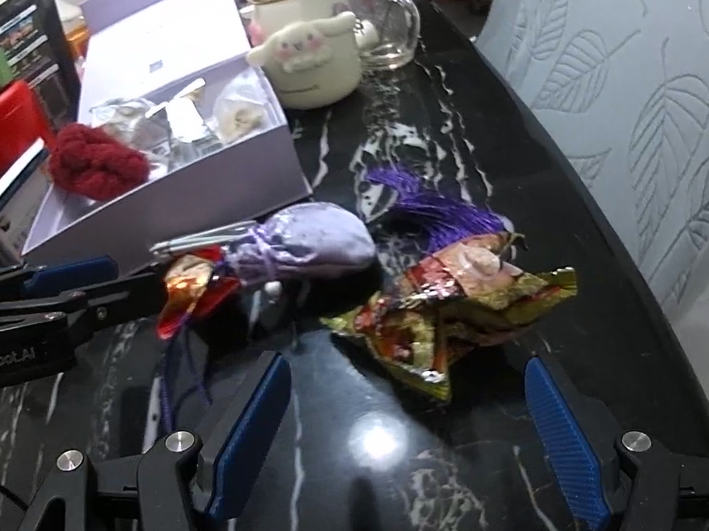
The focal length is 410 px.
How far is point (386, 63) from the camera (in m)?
0.430
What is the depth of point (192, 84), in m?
0.350
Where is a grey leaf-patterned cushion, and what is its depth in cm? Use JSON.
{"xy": [671, 53], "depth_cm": 28.5}
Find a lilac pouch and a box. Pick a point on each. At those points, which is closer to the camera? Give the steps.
Lilac pouch: pixel (310, 240), depth ≈ 19.9 cm
Box: pixel (165, 29), depth ≈ 40.6 cm
Compare the depths: 19.9 < 40.6
Answer: lilac pouch
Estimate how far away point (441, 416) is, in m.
0.165
